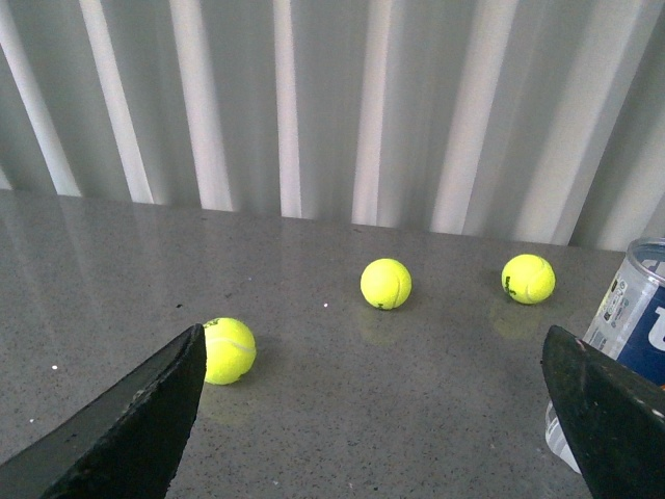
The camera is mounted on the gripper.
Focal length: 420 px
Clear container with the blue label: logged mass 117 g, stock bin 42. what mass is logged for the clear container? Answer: 117 g
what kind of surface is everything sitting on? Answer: dark speckled floor
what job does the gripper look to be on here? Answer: It looks like it's collecting tennis balls, possibly to put in the clear container.
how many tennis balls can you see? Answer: three
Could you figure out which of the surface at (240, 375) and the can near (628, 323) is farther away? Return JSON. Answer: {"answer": "surface at (240, 375)"}
